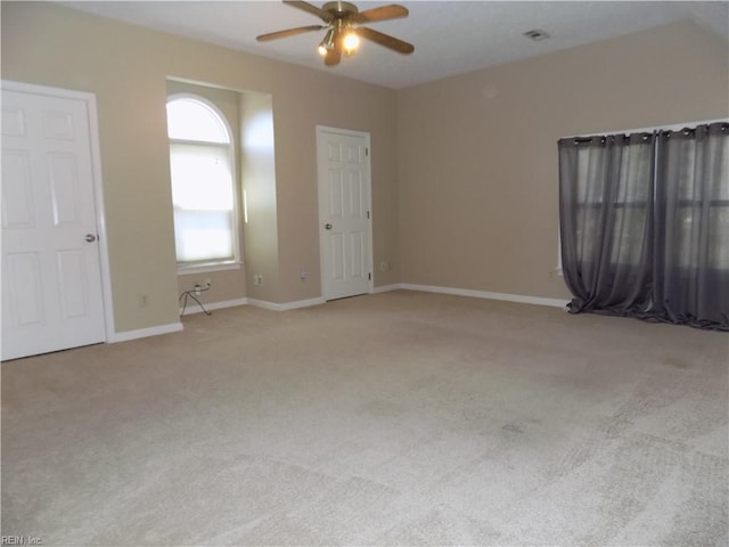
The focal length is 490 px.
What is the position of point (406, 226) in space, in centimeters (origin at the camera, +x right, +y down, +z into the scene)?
(60, -69, 709)

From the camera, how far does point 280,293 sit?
18.7 ft

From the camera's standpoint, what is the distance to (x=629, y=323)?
4.69 m

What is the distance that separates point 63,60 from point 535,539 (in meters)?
4.69

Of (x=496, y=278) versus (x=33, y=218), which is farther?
(x=496, y=278)

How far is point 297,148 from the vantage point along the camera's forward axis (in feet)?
18.9

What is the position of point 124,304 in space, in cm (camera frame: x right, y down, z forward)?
(-220, 29, 448)

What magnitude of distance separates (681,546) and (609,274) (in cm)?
382

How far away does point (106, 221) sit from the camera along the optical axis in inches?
170

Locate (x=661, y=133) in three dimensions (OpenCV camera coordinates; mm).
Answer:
(2780, -1307, 4570)

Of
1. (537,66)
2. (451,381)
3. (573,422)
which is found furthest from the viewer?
(537,66)

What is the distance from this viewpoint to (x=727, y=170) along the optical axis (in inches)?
167

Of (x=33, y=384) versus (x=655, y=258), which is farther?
(x=655, y=258)

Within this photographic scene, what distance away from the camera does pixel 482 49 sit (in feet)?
17.1

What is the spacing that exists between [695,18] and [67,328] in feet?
19.7

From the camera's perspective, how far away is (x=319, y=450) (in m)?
2.32

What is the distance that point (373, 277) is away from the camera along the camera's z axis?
22.5 ft

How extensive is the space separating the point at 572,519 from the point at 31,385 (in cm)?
337

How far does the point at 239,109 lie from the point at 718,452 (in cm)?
558

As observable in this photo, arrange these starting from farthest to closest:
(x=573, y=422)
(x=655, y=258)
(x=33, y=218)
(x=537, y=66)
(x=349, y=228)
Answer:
(x=349, y=228) → (x=537, y=66) → (x=655, y=258) → (x=33, y=218) → (x=573, y=422)

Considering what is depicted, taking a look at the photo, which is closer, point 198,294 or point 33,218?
point 33,218

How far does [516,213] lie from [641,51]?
2010 mm

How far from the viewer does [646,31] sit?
185 inches
